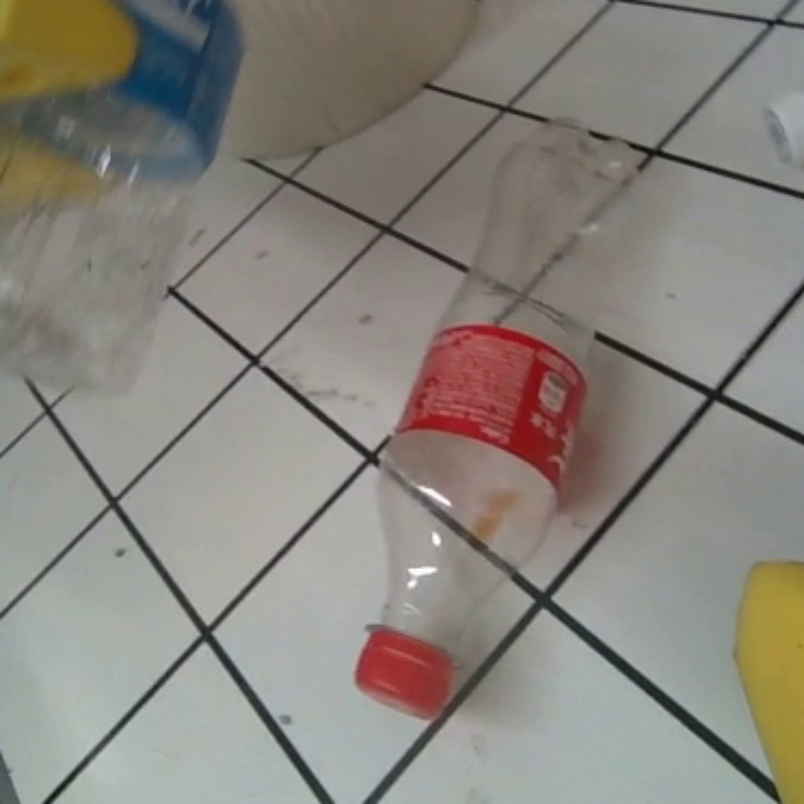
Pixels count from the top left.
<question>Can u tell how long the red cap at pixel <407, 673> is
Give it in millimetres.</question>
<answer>30</answer>
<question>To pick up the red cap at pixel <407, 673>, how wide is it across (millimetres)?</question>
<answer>21</answer>
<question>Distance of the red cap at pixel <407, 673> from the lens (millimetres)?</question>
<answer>260</answer>
